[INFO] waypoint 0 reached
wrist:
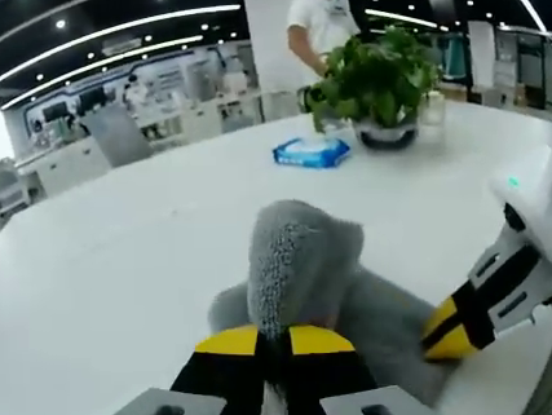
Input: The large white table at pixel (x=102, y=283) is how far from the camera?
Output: ~343 millimetres.
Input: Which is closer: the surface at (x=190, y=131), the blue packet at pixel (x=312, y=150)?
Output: The blue packet at pixel (x=312, y=150).
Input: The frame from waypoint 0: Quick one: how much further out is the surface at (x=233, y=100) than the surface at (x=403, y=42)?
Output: ~2350 millimetres.
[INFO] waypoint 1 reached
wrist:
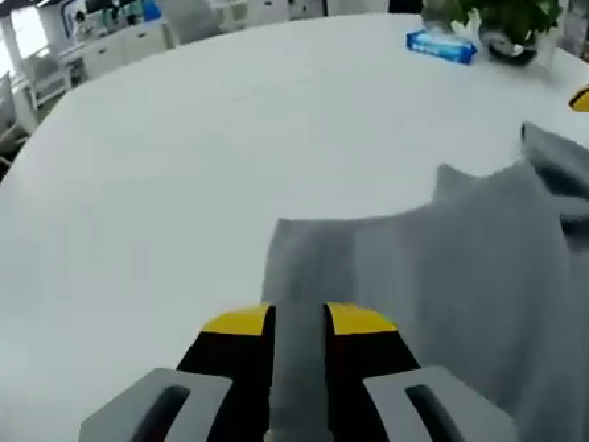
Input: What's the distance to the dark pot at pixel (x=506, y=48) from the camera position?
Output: ~438 millimetres.
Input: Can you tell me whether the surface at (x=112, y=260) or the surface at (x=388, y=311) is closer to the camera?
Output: The surface at (x=388, y=311).
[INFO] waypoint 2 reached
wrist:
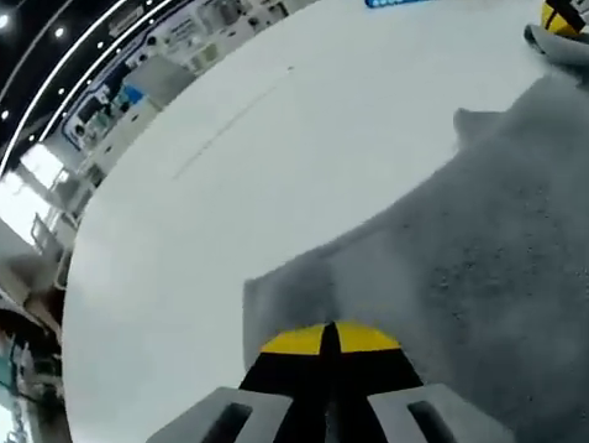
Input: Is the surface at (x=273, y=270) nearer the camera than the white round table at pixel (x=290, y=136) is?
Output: Yes.
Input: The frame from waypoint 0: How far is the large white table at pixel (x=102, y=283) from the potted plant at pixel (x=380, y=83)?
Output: ~671 millimetres.
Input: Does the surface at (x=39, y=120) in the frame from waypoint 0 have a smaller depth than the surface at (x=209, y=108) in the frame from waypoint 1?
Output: No.
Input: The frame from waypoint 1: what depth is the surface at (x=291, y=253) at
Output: ~204 millimetres.
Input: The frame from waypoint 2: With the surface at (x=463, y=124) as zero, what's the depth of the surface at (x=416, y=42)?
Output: ~94 millimetres.
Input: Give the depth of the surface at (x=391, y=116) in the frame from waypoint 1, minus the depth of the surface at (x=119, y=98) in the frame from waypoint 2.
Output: -3434 millimetres.
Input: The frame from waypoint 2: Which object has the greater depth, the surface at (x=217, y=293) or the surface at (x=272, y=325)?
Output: The surface at (x=217, y=293).
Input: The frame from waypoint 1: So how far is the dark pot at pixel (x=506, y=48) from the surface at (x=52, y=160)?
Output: ~1007 millimetres.
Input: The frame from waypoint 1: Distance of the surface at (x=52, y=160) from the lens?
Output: ~345 millimetres.
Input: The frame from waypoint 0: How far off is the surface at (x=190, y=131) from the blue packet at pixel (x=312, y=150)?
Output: ~2315 millimetres.
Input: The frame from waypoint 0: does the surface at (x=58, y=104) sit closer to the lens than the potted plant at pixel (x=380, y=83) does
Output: No.
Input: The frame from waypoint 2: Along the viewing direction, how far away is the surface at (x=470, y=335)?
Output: ~86 millimetres.
